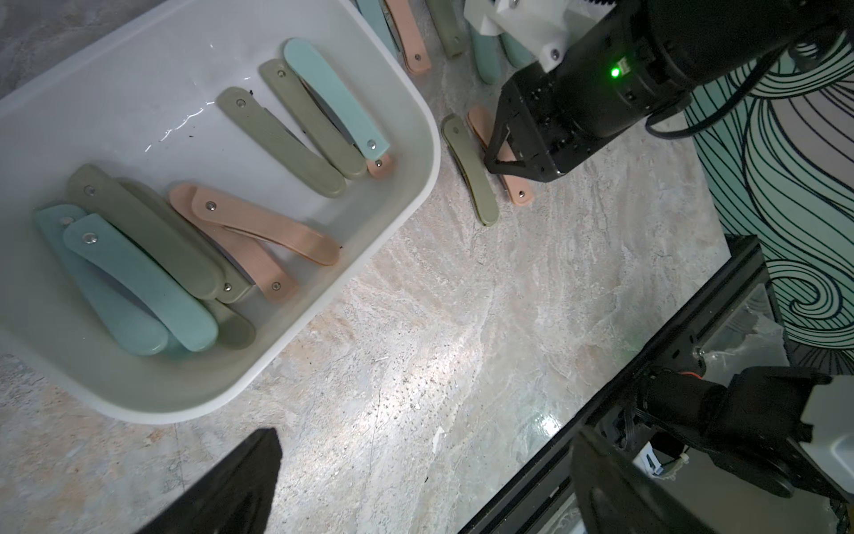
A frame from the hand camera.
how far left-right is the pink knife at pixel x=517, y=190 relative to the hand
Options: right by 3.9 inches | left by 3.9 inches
right by 3.9 inches
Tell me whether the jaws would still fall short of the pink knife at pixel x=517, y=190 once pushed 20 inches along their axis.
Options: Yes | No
No
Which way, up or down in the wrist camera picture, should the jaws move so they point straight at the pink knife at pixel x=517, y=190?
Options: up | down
up
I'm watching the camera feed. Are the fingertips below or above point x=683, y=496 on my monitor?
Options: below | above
above
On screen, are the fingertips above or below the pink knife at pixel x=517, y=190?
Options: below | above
below
